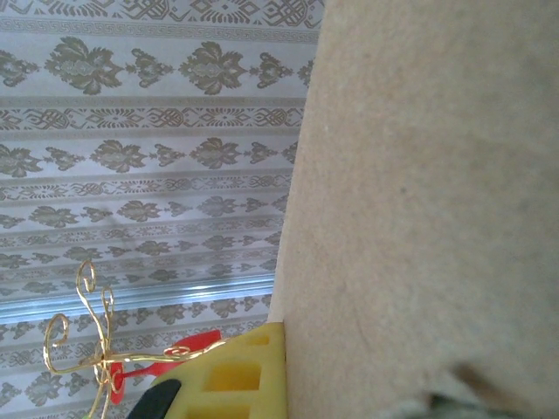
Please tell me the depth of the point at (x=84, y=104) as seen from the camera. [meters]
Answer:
0.394m
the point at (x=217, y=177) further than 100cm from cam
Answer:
no
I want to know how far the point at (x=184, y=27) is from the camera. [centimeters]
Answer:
33.9cm
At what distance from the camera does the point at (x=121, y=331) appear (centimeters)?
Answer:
82.6cm
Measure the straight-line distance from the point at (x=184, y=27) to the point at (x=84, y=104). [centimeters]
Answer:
15.6cm
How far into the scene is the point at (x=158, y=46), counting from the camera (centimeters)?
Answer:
35.2cm
